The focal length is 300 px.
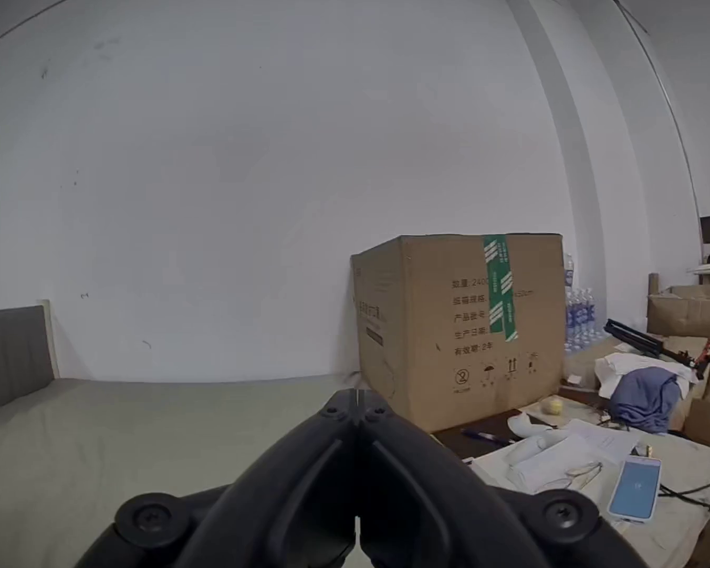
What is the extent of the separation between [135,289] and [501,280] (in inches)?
53.64

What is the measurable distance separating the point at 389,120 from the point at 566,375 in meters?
1.295

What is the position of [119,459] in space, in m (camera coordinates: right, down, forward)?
(-0.549, 0.423, 0.478)

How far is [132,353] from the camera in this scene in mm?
1054

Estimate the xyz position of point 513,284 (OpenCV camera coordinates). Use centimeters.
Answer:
(41.7, 0.6, 71.7)

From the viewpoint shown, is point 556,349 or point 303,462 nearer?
point 303,462

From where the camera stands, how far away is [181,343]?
3.634ft

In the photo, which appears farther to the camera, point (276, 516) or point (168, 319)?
point (168, 319)

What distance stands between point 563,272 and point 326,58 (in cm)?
142.0

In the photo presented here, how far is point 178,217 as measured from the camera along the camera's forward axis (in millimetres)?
1101

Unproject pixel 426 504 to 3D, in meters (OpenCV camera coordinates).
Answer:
(0.016, 0.049, 0.054)

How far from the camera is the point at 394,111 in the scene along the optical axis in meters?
1.285

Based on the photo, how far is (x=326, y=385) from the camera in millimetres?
1082

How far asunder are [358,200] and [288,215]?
0.309 metres

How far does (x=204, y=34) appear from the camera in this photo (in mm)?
1079

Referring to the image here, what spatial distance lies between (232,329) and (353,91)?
122.3 centimetres

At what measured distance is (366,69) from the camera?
1254mm

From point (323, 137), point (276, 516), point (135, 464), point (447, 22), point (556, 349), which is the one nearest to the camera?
point (276, 516)

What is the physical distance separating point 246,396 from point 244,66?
1.471 meters

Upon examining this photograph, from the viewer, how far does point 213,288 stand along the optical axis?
113.8 cm

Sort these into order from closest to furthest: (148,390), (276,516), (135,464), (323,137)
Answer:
1. (276,516)
2. (135,464)
3. (148,390)
4. (323,137)

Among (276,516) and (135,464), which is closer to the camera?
(276,516)

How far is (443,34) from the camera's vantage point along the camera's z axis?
134.6 cm
